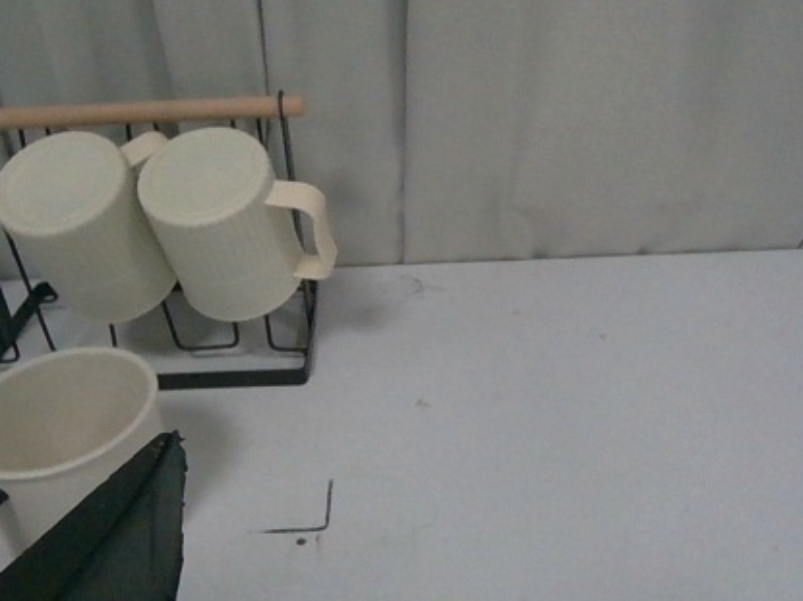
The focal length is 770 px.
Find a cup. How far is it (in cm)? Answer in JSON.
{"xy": [217, 205], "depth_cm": 41.8}
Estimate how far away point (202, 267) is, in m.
0.443
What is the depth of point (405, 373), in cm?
53.0
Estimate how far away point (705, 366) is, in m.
0.531
